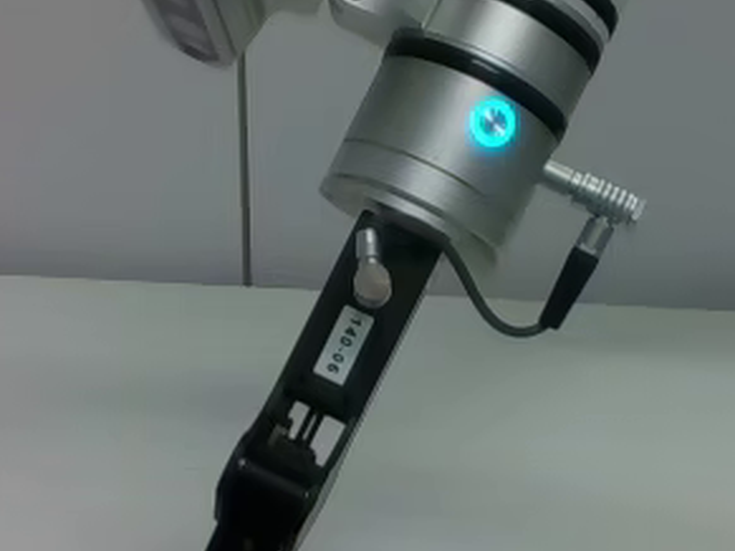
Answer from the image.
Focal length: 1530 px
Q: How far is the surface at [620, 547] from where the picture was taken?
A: Maybe 53.0 cm.
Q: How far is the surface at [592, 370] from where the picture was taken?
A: Maybe 69.3 cm.
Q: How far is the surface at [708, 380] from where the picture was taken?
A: Maybe 68.2 cm.
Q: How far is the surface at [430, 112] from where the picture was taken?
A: Maybe 39.3 cm.
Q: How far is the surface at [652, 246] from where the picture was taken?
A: Maybe 78.7 cm.
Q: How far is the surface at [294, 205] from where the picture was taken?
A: Maybe 80.6 cm.
